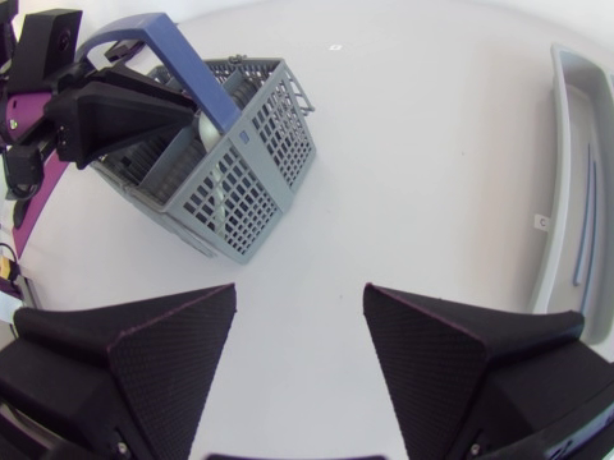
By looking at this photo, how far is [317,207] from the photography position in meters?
0.27

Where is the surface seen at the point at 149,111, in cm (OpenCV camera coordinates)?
(-9.6, -7.1, 14.7)

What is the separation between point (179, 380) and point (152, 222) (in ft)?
1.04

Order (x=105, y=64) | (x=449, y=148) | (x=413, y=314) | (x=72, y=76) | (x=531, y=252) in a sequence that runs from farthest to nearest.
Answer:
1. (x=105, y=64)
2. (x=449, y=148)
3. (x=531, y=252)
4. (x=72, y=76)
5. (x=413, y=314)

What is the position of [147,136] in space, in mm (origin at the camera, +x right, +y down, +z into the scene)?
(-102, -59, 159)

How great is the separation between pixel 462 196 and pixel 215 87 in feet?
0.71

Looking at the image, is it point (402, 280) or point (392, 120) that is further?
point (392, 120)

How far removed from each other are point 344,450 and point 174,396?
0.18m

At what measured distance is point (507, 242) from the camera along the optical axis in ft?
0.67

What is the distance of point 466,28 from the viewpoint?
338 mm

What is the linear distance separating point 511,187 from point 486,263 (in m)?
0.08

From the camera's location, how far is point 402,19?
386 millimetres

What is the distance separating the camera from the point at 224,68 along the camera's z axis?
24.2 cm

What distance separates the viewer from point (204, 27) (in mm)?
637

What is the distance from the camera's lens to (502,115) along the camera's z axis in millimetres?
254

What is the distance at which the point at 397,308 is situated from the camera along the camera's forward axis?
86mm

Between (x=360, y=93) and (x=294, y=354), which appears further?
(x=360, y=93)

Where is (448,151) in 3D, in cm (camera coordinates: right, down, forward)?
(14.1, -7.7, 25.7)

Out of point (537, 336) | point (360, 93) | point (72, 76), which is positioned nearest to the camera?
point (537, 336)

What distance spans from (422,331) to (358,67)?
0.38 meters

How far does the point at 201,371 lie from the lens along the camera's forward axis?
0.266ft

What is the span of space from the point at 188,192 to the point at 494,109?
324mm
